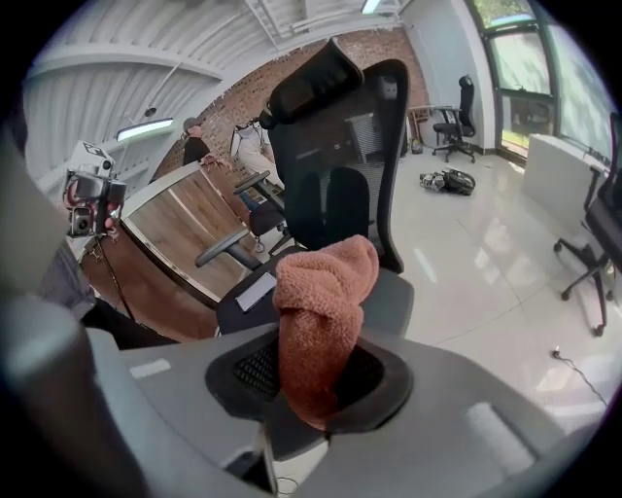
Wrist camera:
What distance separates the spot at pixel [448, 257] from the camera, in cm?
~70.6 centimeters.
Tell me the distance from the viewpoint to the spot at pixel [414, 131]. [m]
~1.775 meters.
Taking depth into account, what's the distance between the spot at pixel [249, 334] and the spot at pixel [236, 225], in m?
~1.323 meters.
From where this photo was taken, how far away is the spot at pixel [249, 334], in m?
~0.079 meters.
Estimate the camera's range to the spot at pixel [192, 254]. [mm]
~774 millimeters.
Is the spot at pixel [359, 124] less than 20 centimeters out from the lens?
Nope.
